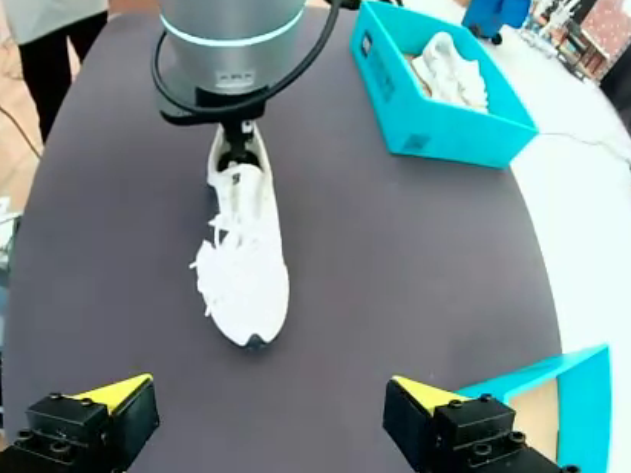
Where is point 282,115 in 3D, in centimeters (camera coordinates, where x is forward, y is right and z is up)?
(55.0, -5.4, 21.8)

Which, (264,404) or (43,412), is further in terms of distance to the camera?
(264,404)

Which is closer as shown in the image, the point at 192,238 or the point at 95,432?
the point at 95,432

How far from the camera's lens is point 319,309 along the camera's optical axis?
41.8 centimetres

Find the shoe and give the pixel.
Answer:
[244,247]

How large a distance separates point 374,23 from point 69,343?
0.769m

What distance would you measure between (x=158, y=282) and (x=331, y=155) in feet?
1.110

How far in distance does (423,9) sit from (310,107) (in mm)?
3416

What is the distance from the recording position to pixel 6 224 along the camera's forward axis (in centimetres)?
70.4

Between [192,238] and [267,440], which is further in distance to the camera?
[192,238]

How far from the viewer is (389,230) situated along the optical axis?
49.3 centimetres

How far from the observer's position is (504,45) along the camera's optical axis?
295.7 centimetres

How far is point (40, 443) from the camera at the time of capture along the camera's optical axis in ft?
0.149

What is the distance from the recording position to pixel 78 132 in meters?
0.461

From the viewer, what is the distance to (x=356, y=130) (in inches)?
22.41

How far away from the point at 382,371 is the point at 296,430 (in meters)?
0.138

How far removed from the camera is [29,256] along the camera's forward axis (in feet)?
1.157

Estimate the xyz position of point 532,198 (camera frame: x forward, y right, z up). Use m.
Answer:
(1.795, 1.455, 0.284)
